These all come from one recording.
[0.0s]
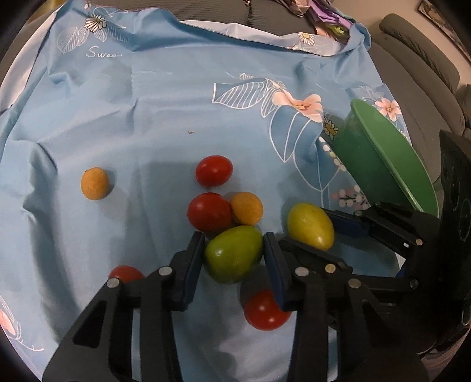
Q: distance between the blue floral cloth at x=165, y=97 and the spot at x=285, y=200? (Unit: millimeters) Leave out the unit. 153
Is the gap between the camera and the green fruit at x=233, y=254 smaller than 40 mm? No
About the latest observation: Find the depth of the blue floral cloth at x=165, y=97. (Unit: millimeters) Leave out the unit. 149
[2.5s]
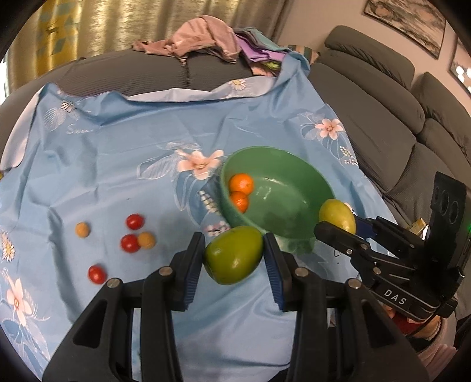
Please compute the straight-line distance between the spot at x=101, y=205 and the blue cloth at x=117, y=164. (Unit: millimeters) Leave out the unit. 95
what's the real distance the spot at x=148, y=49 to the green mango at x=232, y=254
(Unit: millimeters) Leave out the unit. 643
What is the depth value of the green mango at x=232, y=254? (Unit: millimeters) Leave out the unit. 98
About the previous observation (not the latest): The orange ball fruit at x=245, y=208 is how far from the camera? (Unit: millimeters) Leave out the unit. 123
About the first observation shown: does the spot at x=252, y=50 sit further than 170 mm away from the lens Yes
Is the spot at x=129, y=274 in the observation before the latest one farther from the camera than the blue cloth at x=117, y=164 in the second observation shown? No
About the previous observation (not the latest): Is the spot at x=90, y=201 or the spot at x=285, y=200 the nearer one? spot at x=90, y=201
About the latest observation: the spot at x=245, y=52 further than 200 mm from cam Yes
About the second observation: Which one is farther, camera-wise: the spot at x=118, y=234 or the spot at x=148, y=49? spot at x=148, y=49
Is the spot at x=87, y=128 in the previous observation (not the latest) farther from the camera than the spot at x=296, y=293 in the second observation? Yes
